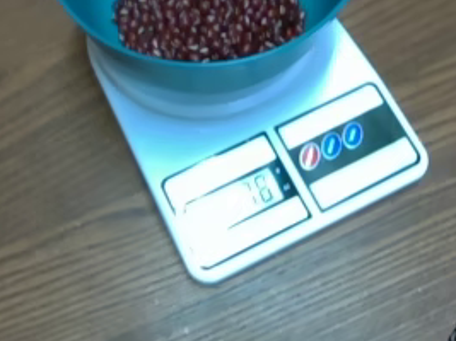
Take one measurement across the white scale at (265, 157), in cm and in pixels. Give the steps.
True size ≈ 15.1 cm
Edge pixels: (140, 168), (365, 56)
Size in pixels = √((365 - 140)² + (168 - 56)²) = 251 px
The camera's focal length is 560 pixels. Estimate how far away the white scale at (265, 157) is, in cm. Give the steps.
Depth = focal length × true size / size in pixels = 560 × 15.1 / 251 = 33.7 cm
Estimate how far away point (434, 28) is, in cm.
37.1
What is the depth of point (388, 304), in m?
0.30
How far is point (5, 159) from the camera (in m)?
0.35
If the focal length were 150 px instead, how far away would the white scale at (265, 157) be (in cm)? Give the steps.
Depth = focal length × true size / size in pixels = 150 × 15.1 / 251 = 9.0 cm
